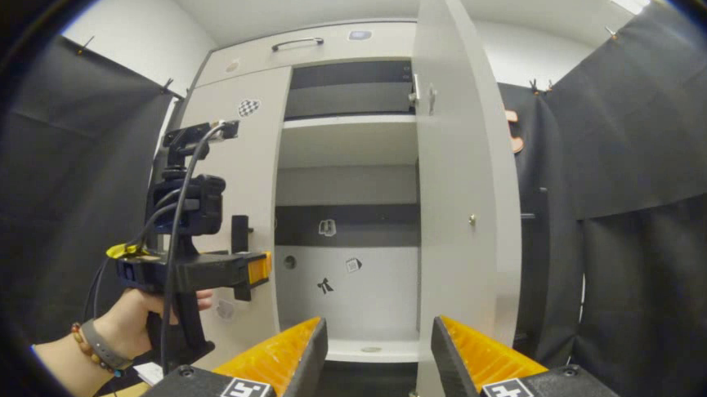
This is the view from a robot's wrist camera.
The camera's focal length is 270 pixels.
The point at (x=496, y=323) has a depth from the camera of 10.9 cm.
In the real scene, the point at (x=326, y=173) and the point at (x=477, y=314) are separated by 60.7 cm, point to point.
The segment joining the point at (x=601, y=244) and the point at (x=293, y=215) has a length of 108.3 cm.
